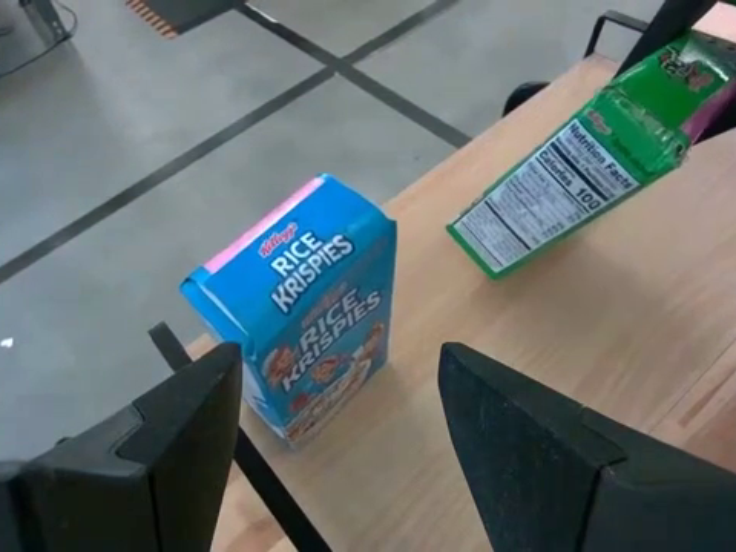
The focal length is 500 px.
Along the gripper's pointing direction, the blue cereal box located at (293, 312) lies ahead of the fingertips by 5.6 centimetres.
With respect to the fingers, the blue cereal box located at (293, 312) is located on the left.
